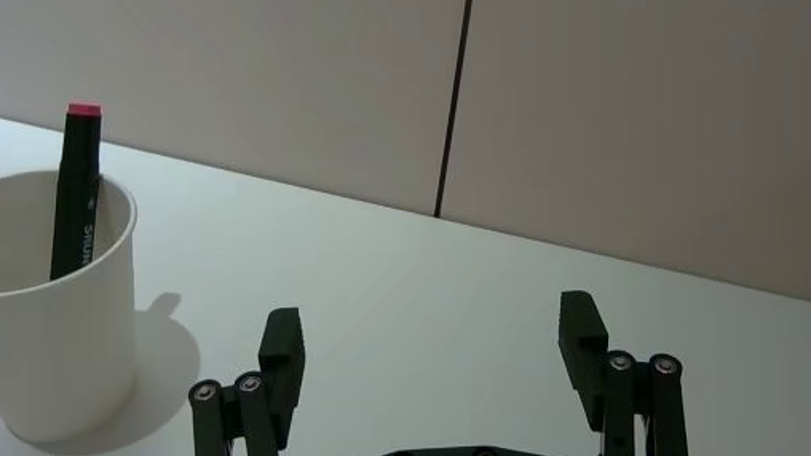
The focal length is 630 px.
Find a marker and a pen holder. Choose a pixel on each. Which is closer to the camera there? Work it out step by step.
Marker: at (77, 187), depth ≈ 30.2 cm
Pen holder: at (29, 330), depth ≈ 25.6 cm
Depths: 25.6 < 30.2
Closer: pen holder
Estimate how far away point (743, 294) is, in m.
0.466
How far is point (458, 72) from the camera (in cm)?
44.1
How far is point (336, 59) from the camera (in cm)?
45.8
